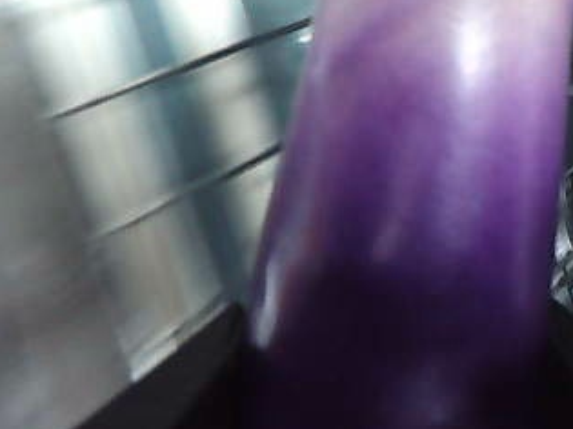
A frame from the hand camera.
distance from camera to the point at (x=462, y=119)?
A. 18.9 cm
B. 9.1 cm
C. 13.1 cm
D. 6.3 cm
B
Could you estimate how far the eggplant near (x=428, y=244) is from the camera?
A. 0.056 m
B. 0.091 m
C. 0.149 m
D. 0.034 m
B
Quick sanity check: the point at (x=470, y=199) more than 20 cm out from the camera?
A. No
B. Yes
A
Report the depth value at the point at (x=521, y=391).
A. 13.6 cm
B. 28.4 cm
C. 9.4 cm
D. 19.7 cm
C
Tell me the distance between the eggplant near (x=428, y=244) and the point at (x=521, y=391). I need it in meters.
0.020 m
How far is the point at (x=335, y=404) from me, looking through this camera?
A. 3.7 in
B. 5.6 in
A
